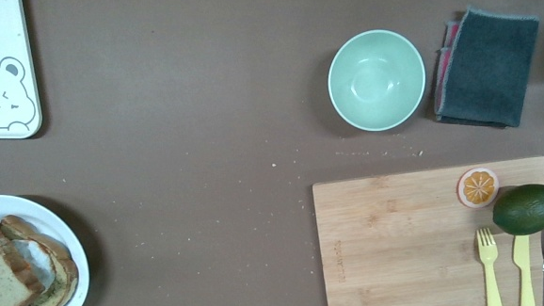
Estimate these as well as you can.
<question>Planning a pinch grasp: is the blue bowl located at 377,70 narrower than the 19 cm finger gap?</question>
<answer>yes</answer>
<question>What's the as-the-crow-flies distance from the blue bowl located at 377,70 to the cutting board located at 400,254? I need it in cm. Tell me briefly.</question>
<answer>26.4 cm or so.</answer>
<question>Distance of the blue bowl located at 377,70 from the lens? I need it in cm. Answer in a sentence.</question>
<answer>That's 48.3 cm.</answer>
